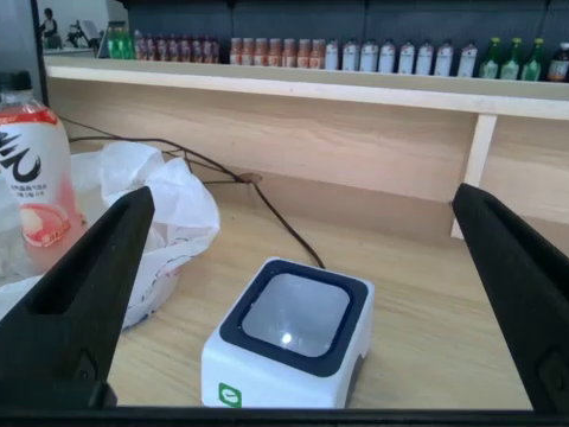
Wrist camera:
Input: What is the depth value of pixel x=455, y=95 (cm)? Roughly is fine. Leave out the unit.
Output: 41
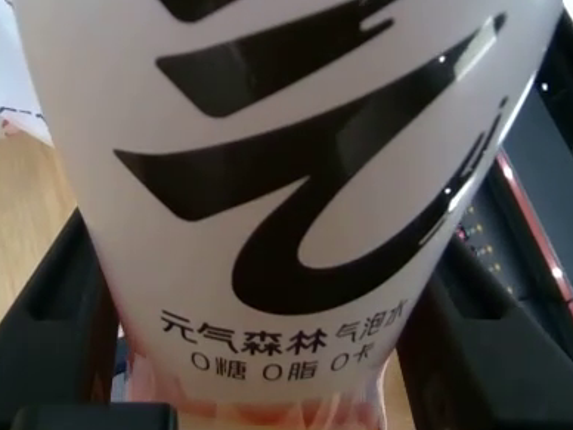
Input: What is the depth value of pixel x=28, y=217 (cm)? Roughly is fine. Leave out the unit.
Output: 23
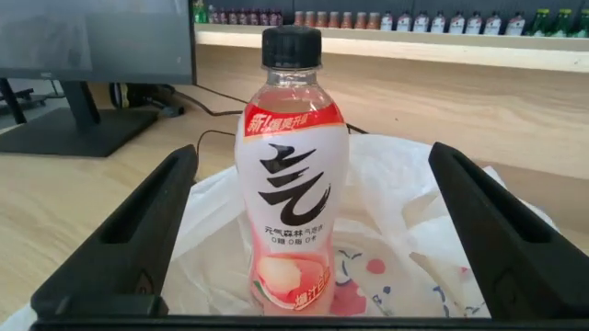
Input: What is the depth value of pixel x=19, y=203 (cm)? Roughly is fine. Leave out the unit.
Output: 36
